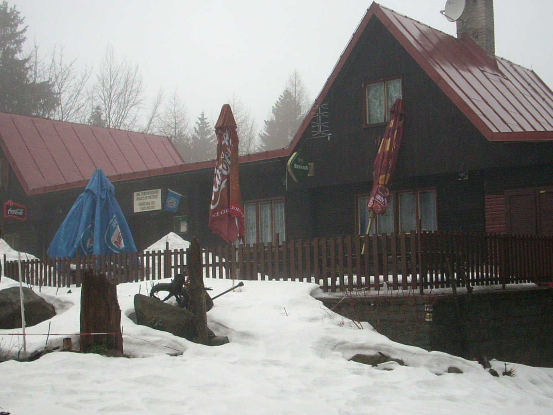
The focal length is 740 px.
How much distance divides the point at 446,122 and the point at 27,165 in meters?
16.3

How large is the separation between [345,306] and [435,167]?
6.61m

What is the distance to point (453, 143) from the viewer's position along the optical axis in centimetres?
1657

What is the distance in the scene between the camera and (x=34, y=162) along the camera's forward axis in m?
27.2

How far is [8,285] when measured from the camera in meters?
14.2

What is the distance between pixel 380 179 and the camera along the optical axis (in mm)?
16864

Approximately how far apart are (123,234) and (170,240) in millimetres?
2184

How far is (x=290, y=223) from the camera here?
19658 mm

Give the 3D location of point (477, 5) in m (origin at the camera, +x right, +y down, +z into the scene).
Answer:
(6.07, -6.09, 22.13)

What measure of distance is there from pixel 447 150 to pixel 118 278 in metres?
7.73

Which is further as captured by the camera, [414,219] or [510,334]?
[414,219]

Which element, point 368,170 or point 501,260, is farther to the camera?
point 368,170

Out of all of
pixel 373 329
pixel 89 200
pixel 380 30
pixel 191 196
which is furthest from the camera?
pixel 191 196

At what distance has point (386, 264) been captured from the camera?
11.0m

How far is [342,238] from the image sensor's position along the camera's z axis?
460 inches

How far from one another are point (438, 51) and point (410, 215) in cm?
432

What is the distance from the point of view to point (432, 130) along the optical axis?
16940 millimetres

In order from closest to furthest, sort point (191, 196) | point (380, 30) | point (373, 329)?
point (373, 329) → point (380, 30) → point (191, 196)

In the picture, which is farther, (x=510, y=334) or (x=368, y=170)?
(x=368, y=170)

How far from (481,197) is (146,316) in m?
9.20

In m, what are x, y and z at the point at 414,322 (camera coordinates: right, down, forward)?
(1.95, 1.63, 10.41)

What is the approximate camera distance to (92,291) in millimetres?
8848

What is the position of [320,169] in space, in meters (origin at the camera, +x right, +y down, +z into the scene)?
(1.11, -0.97, 18.71)
